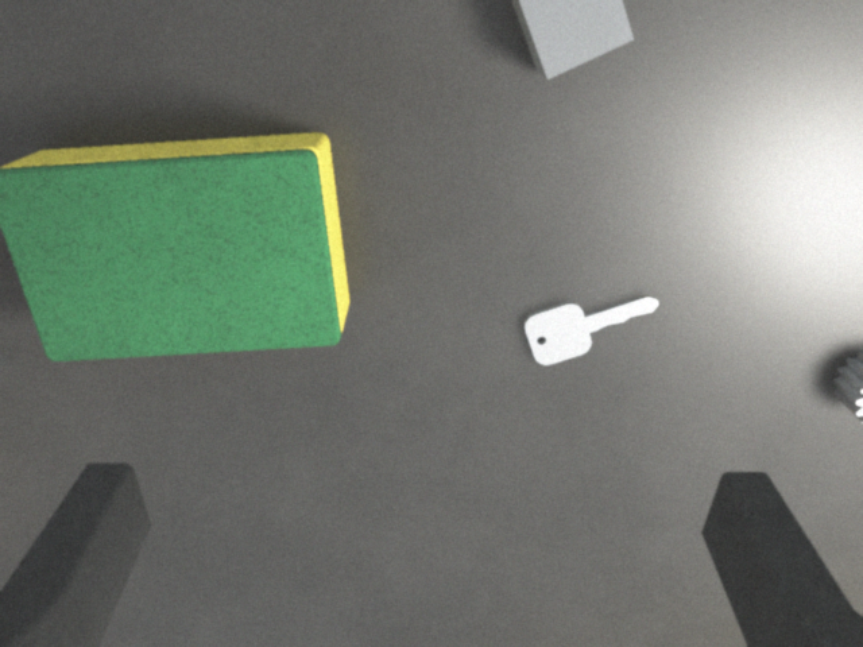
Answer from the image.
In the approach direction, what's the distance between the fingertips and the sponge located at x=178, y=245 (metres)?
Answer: 0.106 m
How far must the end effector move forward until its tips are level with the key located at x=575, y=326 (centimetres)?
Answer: 13.2 cm
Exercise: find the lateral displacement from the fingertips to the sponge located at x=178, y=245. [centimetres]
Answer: Left by 8.1 cm
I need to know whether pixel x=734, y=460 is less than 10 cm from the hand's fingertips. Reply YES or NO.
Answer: NO
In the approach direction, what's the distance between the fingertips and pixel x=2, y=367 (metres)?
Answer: 0.130 m
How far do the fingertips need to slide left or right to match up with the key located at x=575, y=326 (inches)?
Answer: Right by 2.2 in
